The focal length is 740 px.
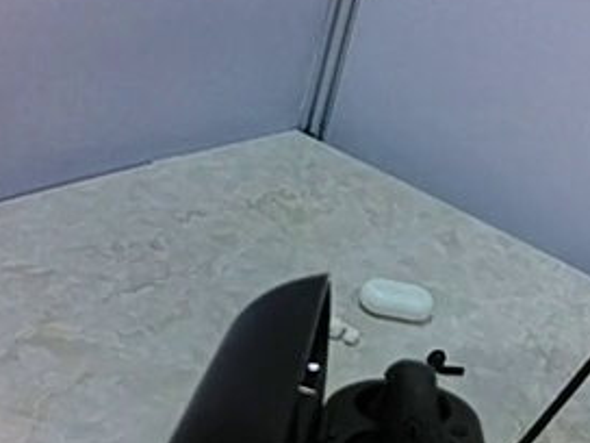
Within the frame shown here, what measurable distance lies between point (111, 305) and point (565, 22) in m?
0.613

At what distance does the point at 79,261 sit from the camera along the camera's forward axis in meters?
0.626

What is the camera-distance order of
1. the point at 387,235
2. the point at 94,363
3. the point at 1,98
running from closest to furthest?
the point at 94,363 < the point at 1,98 < the point at 387,235

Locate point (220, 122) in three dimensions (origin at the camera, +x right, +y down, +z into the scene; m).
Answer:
(-0.097, -0.126, 0.942)

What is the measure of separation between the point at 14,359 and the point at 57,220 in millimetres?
209

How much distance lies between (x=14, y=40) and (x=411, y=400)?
64.9 centimetres

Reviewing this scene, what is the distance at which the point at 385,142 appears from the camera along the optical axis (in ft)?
3.388

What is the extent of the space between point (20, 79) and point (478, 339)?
49.2 centimetres

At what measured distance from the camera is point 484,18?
0.894 meters

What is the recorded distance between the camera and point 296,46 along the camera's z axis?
0.989m

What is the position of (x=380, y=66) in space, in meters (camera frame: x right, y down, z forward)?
(0.117, -0.216, 1.010)

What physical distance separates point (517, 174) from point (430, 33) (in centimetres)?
22.1

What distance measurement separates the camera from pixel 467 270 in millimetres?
757

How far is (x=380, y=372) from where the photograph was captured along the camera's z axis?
0.573 meters

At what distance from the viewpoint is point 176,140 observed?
885mm

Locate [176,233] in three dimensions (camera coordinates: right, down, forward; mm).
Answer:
(-113, 11, 702)

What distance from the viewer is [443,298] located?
69.4 centimetres

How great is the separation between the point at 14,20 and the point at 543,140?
62.3 cm

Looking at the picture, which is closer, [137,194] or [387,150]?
[137,194]

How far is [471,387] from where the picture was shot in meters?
0.574

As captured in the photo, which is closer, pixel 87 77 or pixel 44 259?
pixel 44 259

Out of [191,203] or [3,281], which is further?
[191,203]

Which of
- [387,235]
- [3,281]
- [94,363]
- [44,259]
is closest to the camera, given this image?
[94,363]
